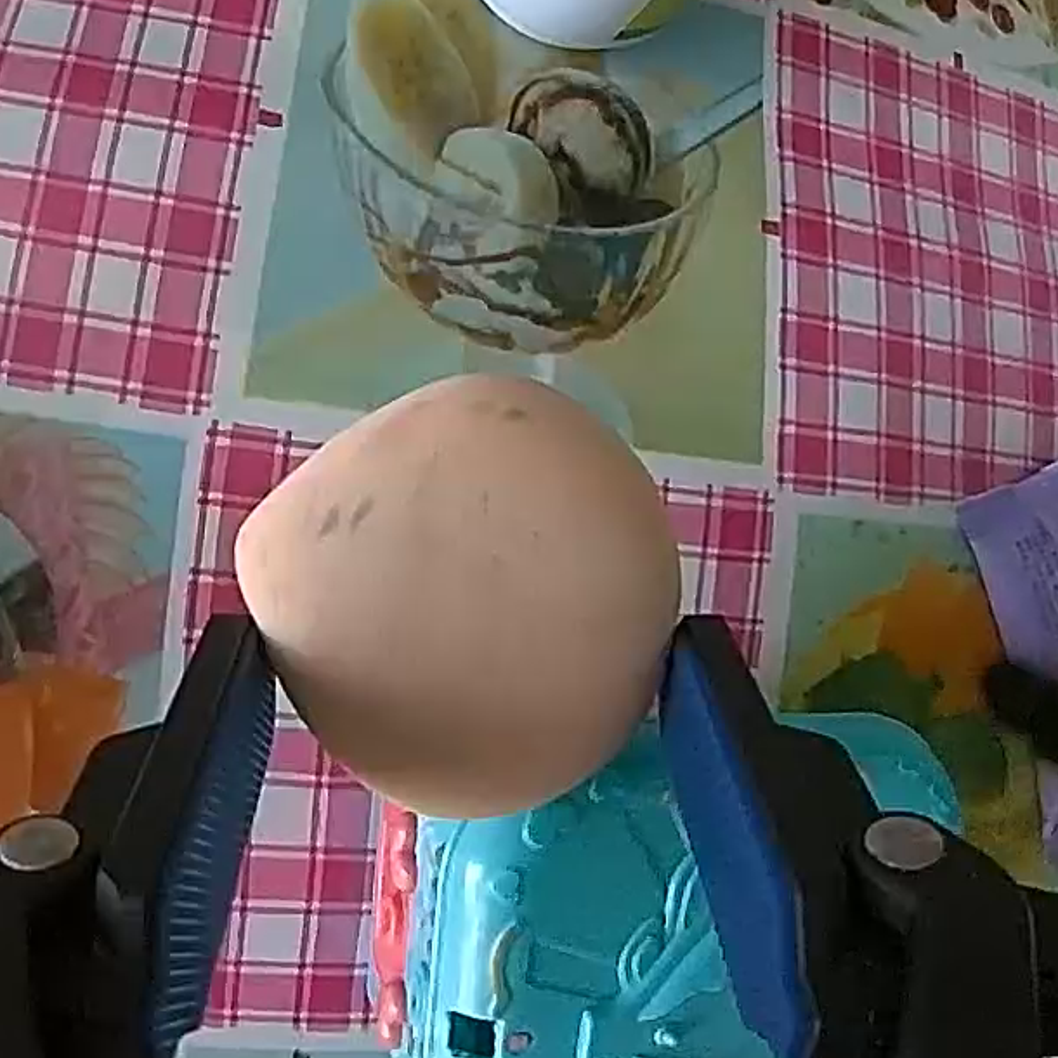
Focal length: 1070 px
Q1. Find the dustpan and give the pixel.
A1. not found

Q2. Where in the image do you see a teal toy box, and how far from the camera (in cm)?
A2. (602, 1018), 12 cm

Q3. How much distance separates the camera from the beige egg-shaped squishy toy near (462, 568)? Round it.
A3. 10 cm

